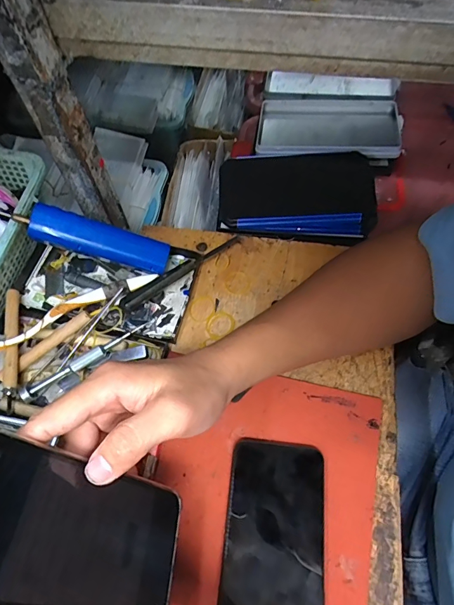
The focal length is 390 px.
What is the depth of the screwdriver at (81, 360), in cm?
36.7
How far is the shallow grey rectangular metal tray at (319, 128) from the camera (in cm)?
51.5
